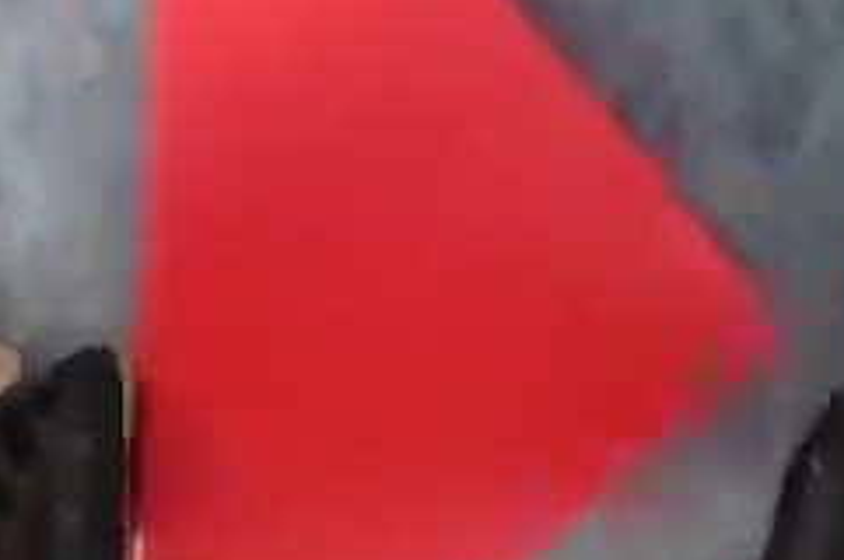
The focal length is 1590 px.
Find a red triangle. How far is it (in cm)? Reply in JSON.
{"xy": [369, 194], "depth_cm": 11.4}
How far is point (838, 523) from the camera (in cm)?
10.5
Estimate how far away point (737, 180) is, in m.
0.124
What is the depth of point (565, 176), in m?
0.114
